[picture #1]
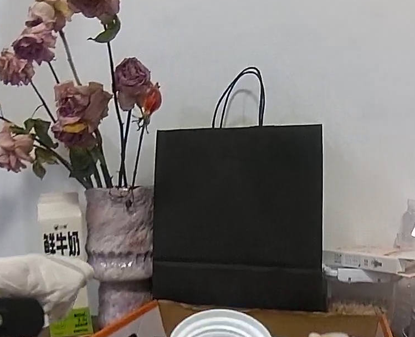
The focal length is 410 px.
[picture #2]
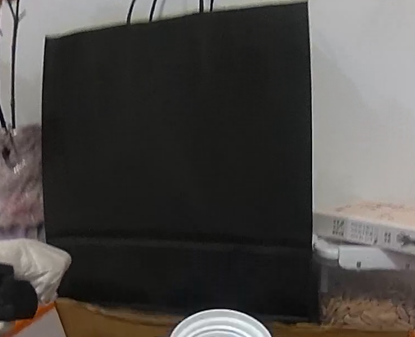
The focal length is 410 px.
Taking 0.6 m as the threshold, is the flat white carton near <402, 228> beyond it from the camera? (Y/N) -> N
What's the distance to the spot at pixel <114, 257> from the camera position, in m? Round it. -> 0.37
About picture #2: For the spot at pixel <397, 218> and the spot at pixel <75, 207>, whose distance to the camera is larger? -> spot at pixel <75, 207>
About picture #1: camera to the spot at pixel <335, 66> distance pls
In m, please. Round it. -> 0.67
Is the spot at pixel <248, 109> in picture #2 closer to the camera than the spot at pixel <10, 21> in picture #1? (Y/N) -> Y
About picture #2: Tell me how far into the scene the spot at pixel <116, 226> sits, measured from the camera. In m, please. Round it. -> 0.37
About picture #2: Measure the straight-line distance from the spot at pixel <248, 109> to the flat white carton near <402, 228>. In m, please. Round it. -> 0.15
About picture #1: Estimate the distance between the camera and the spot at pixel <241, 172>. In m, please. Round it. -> 0.59
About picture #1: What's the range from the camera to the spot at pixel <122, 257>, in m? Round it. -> 0.62
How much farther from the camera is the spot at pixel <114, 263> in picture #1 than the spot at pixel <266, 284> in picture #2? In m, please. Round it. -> 0.29
